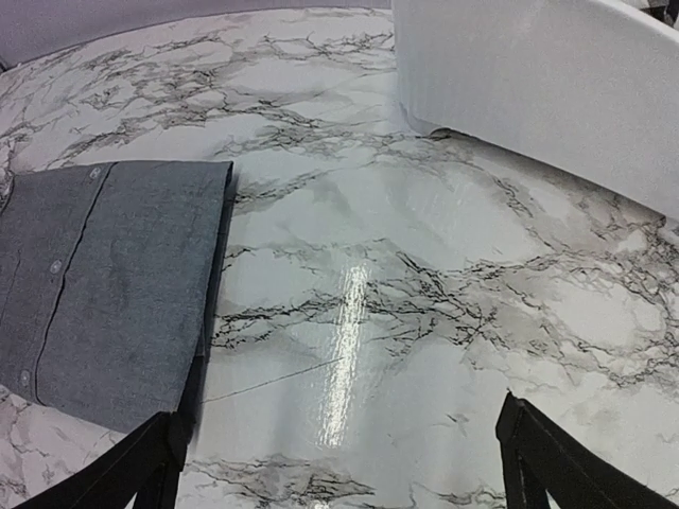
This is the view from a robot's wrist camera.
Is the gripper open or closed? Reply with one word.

Open

Depth estimate for the spot at <418, 270>, please. Give it in centimeters. Number only.

24.0

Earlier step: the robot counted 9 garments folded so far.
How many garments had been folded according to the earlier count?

The earlier count was 9 folded garments.

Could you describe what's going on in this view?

A folded grey garment with buttons lies on the left of a glossy white surface with dark marble veining. A large white container or bin stands at the upper right, and a bright streak of light reflects off the middle of the surface. Two dark gripper fingers show at the bottom corners.

Estimate the distance between the camera and the grey shirt located at <106, 276>. Give it in centimeters. Number only.

22.7

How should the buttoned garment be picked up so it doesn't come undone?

Support it from underneath, keeping it flat.

What's the range from the camera to the spot at <96, 88> in centimeters? Number only.

37.7

